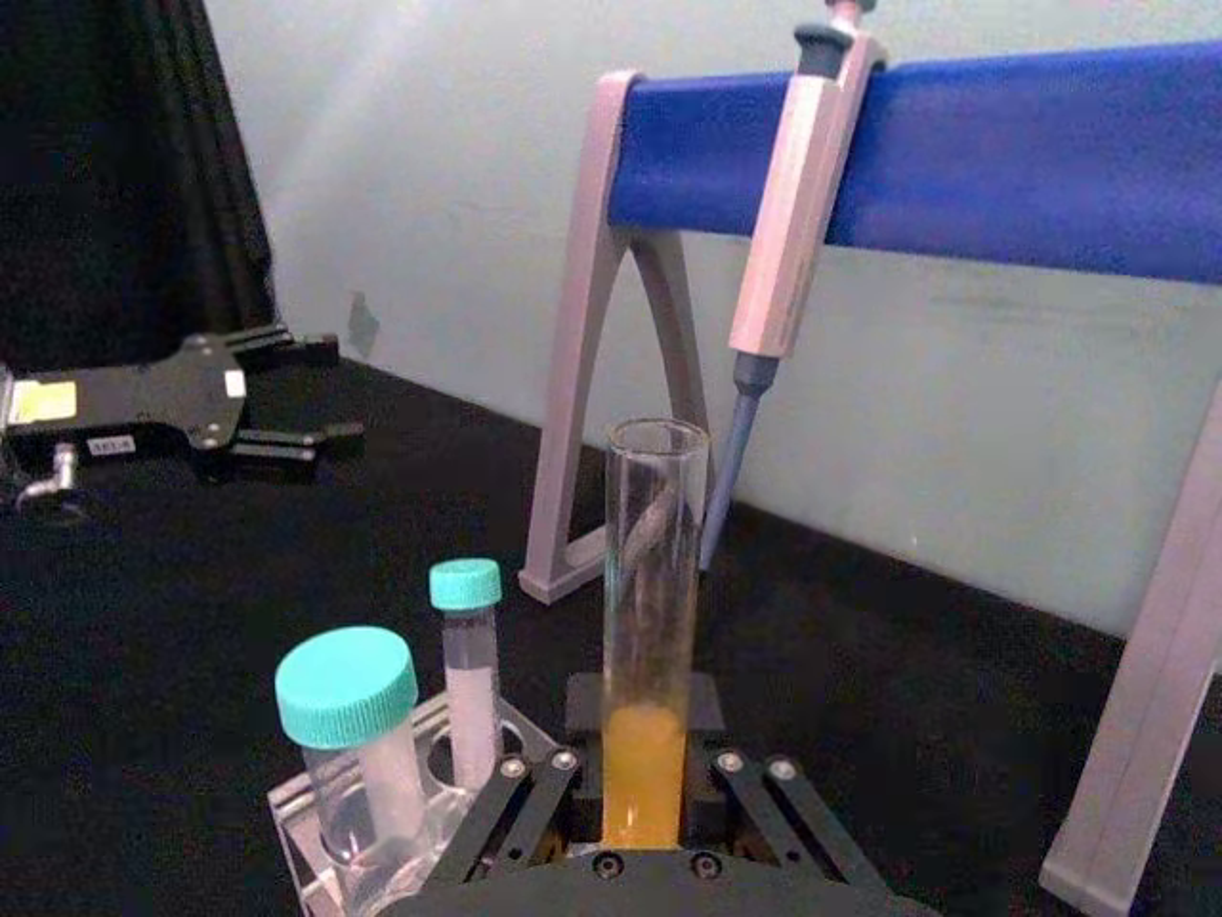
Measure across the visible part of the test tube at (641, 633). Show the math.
True size ~ 1.5 cm
Edges: (603, 633), (691, 635)
Size in the image = sqrt((691 - 603)**2 + (635 - 633)**2) = 88 px
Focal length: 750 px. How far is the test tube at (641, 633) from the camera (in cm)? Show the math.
Distance from the camera = focal length * true size / size in the image = 750 * 1.5 / 88 = 12.8 cm
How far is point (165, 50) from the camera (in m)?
0.81
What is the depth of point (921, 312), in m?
0.40
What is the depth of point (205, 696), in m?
0.36
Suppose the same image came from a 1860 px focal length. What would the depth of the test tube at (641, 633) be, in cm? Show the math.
Distance from the camera = focal length * true size / size in the image = 1860 * 1.5 / 88 = 31.7 cm
